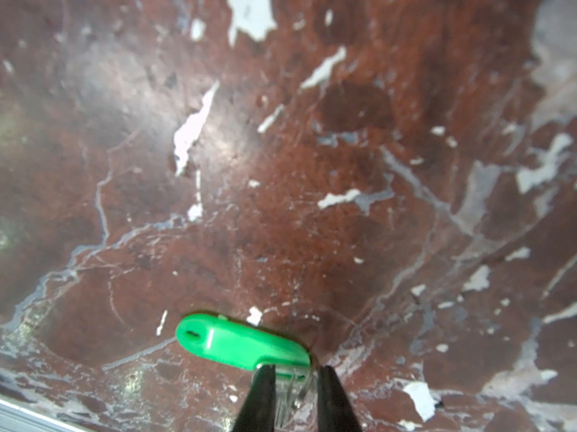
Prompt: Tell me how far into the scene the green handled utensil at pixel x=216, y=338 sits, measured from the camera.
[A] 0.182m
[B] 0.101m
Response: [B] 0.101m

